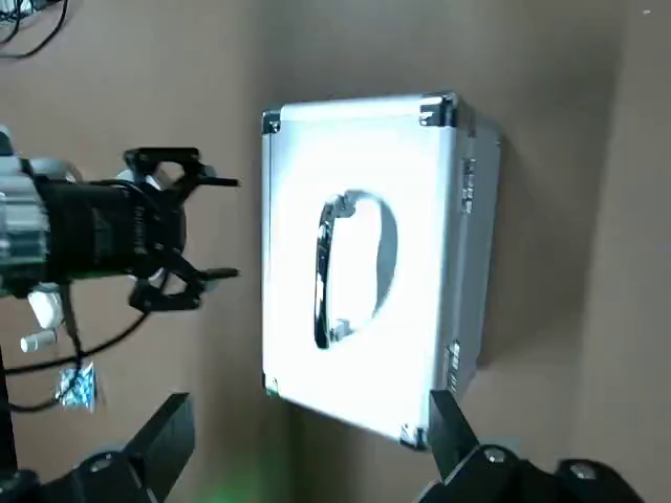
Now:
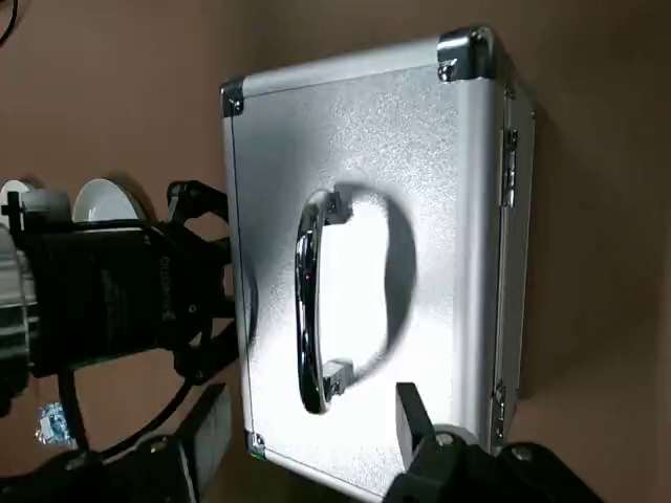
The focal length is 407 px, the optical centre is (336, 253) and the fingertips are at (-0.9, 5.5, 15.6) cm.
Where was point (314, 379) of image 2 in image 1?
[323, 326]
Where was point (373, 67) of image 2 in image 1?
[376, 111]
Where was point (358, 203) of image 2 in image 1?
[360, 205]
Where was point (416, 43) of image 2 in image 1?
[406, 97]
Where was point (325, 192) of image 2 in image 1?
[338, 196]
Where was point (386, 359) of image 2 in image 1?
[374, 319]
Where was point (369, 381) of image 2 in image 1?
[361, 334]
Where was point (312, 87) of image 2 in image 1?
[332, 120]
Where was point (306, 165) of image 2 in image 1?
[324, 174]
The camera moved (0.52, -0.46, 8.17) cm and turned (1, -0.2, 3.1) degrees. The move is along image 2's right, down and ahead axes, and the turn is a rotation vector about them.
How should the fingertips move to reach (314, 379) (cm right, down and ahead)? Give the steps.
In image 1: (323, 326)
Lens distortion: small
Corrected for the turn = (323, 326) rotated by (-1, 0.2, -3.1) degrees = (329, 334)
Parallax in y = 334 - 379 = -45 px
Pixels from centre = 334 - 253 = 81 px
Depth = (focal length * move down - pixels from centre * move ahead) / parallax = (407 * (-0.46) - 81 * 8.17) / (-45) = (-187.22 - 661.77) / (-45) = -848.99 / (-45) = 18.9 cm
Right of the camera = (x - centre x) * depth / focal length = (314 - 336) * 18.9 / 407 = -1.0 cm
Down from the camera = (y - centre y) * depth / focal length = (379 - 253) * 18.9 / 407 = 5.9 cm
Offset = (right, down, depth) - fingertips = (-1.0, 5.9, 18.9) - (-0.9, 5.5, 15.6) = (-0.1, 0.4, 3.3) cm
Between the fingers? no
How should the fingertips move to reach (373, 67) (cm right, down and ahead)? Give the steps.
In image 1: (376, 111)
Lens distortion: small
Corrected for the turn = (376, 111) rotated by (-1, 0.2, -3.1) degrees = (370, 117)
Parallax in y = 117 - 67 = 50 px
Pixels from centre = 117 - 253 = -136 px
Depth = (focal length * move down - pixels from centre * move ahead) / parallax = (407 * (-0.46) - (-136) * 8.17) / 50 = (-187.22 - (-1111.12)) / 50 = 923.9 / 50 = 18.5 cm
Right of the camera = (x - centre x) * depth / focal length = (373 - 336) * 18.5 / 407 = 1.7 cm
Down from the camera = (y - centre y) * depth / focal length = (67 - 253) * 18.5 / 407 = -8.5 cm
Offset = (right, down, depth) - fingertips = (1.7, -8.5, 18.5) - (-0.9, 5.5, 15.6) = (2.6, -14.0, 2.9) cm
Between the fingers? no
